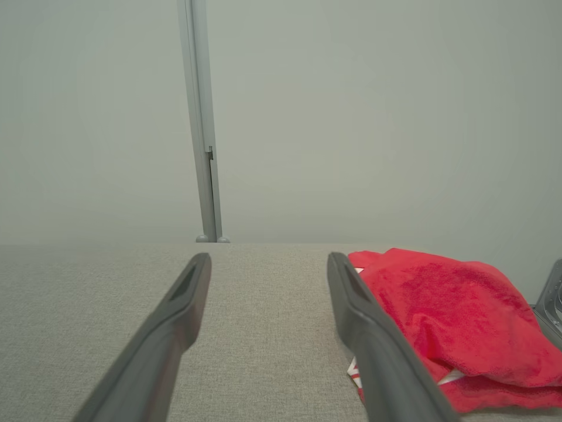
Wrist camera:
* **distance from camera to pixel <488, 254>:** 0.85 m
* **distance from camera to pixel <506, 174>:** 0.78 m
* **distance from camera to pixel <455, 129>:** 0.74 m
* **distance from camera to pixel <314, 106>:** 0.74 m
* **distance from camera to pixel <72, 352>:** 0.27 m
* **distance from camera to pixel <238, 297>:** 0.37 m
